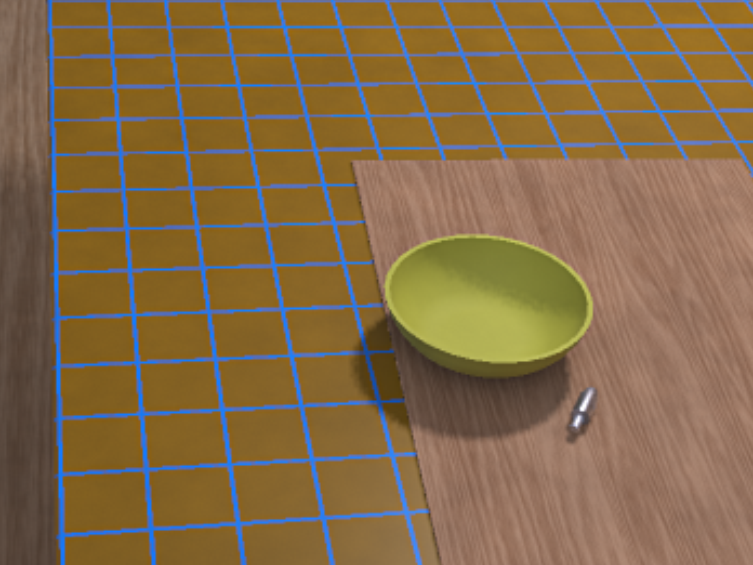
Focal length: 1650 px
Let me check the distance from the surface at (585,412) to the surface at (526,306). Approx. 0.100 metres.
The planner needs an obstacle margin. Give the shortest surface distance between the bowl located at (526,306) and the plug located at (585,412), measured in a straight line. Approx. 0.022 metres.
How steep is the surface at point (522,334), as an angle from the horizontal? Approx. 1°.
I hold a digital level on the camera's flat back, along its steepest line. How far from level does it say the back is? Approx. 53°.
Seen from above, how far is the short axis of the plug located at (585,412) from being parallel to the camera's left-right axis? Approx. 19°.
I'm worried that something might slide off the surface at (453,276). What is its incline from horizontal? Approx. 46°.
